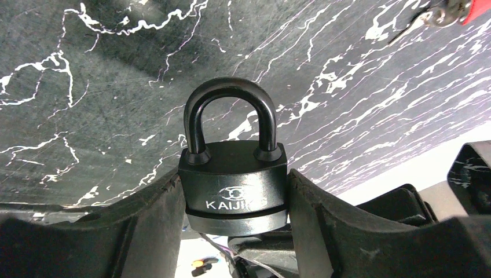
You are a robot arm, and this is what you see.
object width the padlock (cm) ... 5.3
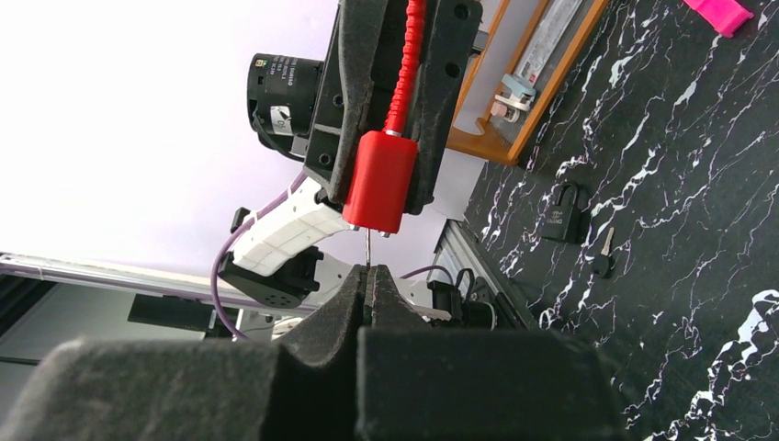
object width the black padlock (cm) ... 4.6
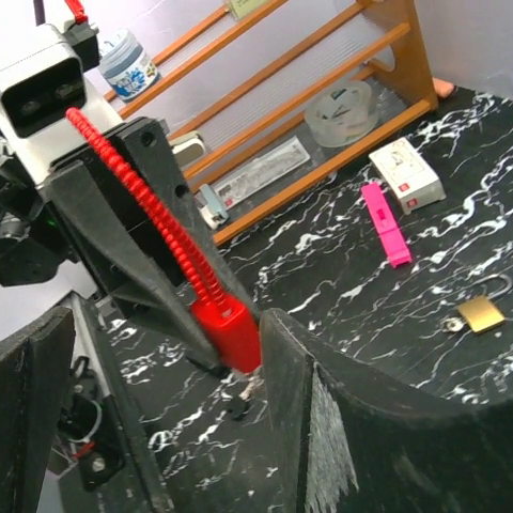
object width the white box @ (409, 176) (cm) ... 5.5
